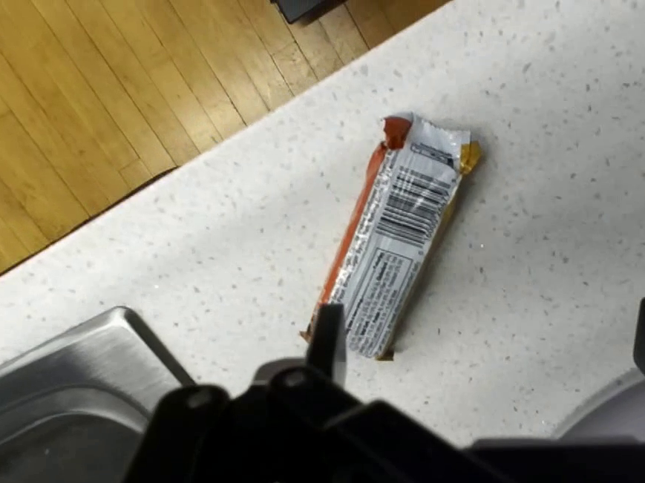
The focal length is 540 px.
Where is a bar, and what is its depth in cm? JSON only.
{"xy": [395, 244], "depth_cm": 24.2}
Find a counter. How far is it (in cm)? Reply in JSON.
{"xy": [556, 244], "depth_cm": 26.6}
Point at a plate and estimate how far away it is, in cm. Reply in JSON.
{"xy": [629, 419], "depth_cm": 29.0}
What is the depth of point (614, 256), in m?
0.27
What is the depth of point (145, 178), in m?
1.16
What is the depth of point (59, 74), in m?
1.10
